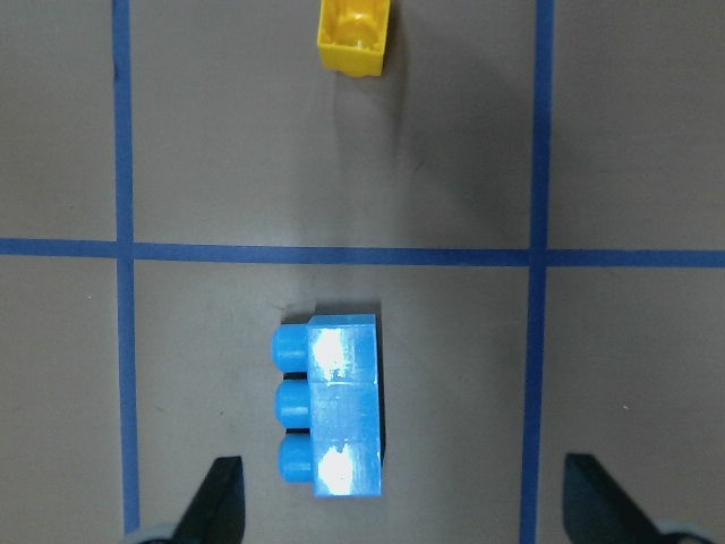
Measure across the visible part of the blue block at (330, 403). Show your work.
True size: about 5.8 cm
Edge pixels: (275, 406), (380, 402)
Apparent size = sqrt((380 - 275)^2 + (406 - 402)^2) = 105 px
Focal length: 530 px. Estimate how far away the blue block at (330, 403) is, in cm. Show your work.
Distance from the camera = focal length * true size / apparent size = 530 * 5.8 / 105 = 29.3 cm
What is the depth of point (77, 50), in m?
0.294
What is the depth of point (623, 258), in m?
0.302
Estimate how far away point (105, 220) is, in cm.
30.3
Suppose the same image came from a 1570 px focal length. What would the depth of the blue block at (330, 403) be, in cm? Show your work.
Distance from the camera = focal length * true size / apparent size = 1570 * 5.8 / 105 = 86.7 cm
